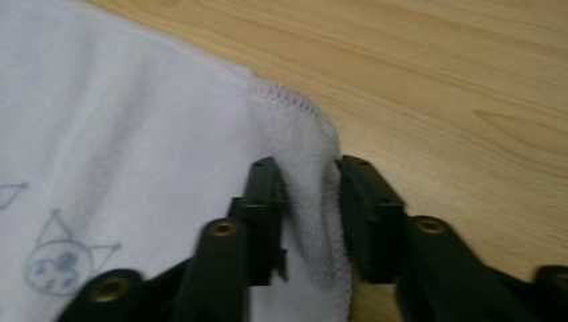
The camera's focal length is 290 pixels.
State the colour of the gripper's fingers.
The gripper's fingers are black.

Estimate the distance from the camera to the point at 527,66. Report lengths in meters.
Approx. 0.134 m

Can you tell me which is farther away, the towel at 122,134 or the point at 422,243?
The towel at 122,134

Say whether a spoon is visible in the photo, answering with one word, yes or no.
No

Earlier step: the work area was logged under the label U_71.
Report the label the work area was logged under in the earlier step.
The work area was logged under the label U_71.

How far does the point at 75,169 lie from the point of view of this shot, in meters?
Approx. 0.104 m

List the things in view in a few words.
A cloth, a gripper, a wooden surface

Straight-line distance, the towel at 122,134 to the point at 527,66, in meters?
Approx. 0.180 m

